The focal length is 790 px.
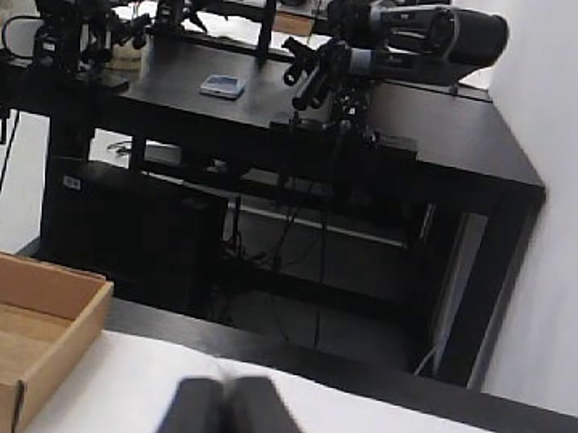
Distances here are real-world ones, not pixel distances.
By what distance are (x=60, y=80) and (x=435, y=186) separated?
2.233 feet

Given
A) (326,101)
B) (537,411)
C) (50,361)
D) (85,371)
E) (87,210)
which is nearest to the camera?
(50,361)

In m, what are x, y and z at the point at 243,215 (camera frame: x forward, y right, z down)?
(2.798, -0.163, -0.003)

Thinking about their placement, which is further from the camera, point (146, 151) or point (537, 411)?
point (146, 151)

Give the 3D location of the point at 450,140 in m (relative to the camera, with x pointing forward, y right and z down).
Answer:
(1.542, 0.307, -0.146)

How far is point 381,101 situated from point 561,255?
0.72m

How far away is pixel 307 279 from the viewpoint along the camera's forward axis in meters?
2.41

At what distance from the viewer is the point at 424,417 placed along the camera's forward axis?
57.6 centimetres

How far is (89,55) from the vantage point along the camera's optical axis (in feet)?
4.68

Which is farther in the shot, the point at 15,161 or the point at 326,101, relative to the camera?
the point at 15,161

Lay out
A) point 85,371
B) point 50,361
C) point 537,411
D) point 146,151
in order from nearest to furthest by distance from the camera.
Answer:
point 50,361 < point 85,371 < point 537,411 < point 146,151

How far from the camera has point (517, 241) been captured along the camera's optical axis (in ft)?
4.51

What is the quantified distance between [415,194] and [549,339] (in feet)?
1.12

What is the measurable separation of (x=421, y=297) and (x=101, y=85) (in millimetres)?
1229

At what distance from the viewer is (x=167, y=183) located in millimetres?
2068

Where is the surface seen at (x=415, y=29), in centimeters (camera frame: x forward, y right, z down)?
(120.1, 18.7, -28.0)

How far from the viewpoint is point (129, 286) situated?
2.02m

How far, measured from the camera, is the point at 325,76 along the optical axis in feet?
4.55

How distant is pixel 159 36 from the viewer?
2.13 m

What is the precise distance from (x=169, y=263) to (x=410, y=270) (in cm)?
100.1

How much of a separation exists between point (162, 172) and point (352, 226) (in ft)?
2.92

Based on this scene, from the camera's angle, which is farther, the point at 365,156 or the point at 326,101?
the point at 326,101

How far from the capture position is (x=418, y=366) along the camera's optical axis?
2101 mm
